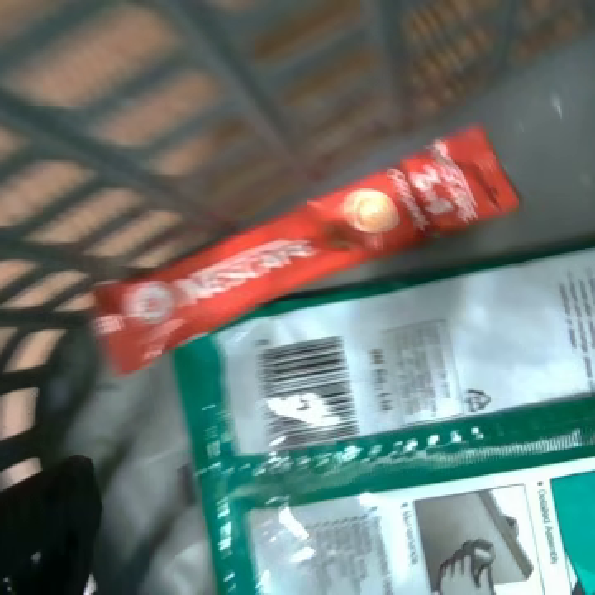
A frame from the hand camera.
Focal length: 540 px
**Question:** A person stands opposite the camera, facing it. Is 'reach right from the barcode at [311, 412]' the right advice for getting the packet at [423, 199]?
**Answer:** no

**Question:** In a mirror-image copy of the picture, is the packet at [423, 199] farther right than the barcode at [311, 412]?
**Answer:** no

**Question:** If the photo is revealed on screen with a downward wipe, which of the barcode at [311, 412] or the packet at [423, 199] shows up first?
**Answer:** the packet

